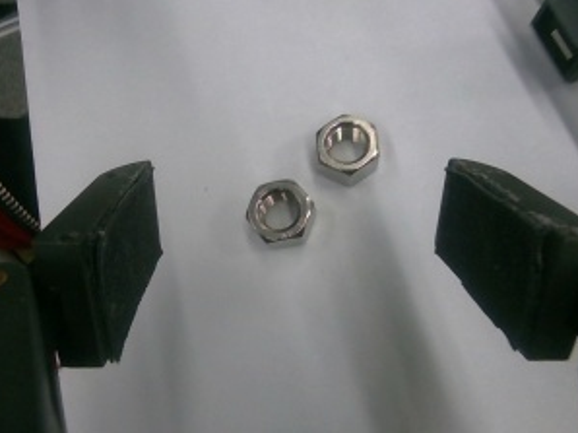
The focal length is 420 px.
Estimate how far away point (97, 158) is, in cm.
17.3
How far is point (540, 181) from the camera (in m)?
0.140
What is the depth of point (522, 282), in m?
0.074
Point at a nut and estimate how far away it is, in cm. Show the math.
Location: (350, 129)
Opposite edges: (348, 115), (348, 183)
Size in pixels = 183 − 115 = 68 px
True size ≈ 2.3 cm
Distance = focal length × true size ÷ size in pixels = 420 × 2.3 ÷ 68 = 14.2 cm
